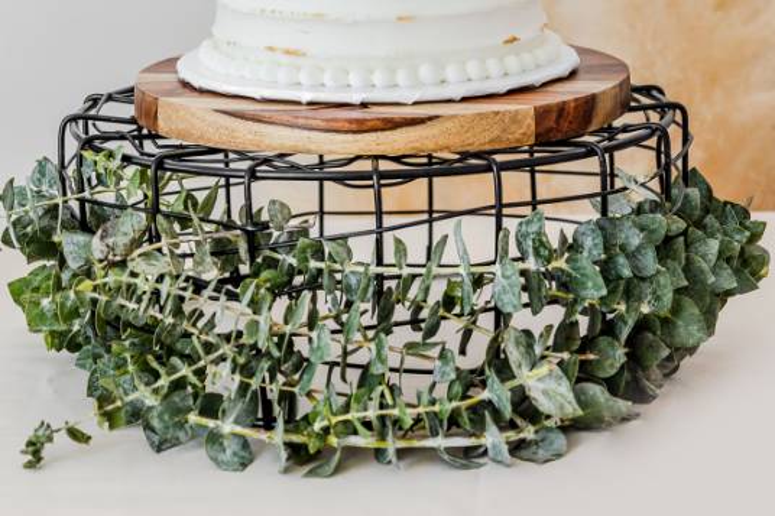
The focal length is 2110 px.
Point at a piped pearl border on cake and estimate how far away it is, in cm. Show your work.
Position in the image: (378, 78)
Opposite edges: (184, 78), (577, 64)
Apparent span = sqrt((577 - 184)^2 + (78 - 64)^2) = 393 px
True span: about 24.3 cm
Depth = focal length * true span / apparent span = 2110 * 24.3 / 393 = 130.5 cm
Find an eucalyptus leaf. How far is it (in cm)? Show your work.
Position in the image: (506, 279)
Opposite edges: (503, 230), (509, 312)
Apparent span = sqrt((509 - 503)^2 + (312 - 230)^2) = 82 px
True span: about 4.7 cm
Depth = focal length * true span / apparent span = 2110 * 4.7 / 82 = 120.9 cm
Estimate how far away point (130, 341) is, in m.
1.26
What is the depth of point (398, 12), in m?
1.29
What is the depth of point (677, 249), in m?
1.29
